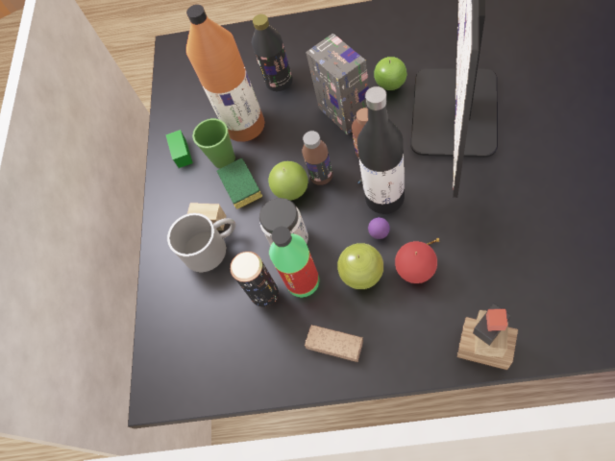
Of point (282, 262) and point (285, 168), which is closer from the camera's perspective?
point (282, 262)

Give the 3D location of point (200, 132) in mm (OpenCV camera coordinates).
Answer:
(-212, -196, 1134)

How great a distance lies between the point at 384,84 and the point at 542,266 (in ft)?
1.593

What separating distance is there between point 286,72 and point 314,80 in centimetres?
12.0

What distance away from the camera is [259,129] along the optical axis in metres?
1.198

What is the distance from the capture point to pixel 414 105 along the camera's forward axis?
1.161 m

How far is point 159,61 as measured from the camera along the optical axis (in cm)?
134.9

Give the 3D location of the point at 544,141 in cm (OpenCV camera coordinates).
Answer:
(46.4, -17.5, 108.4)

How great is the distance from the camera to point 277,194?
108.2cm

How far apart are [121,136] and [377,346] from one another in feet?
2.875

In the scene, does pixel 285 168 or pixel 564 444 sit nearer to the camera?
pixel 564 444

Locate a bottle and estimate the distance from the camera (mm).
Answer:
[223, 76], 1030 mm

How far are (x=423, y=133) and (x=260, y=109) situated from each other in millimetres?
358

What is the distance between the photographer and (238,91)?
1.078 meters

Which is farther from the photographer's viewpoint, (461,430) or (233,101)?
(233,101)

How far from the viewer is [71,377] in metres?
1.074

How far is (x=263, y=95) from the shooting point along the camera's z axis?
1251 mm

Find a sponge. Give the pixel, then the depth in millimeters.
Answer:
(239, 183), 1123 millimeters

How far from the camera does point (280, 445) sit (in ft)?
1.748
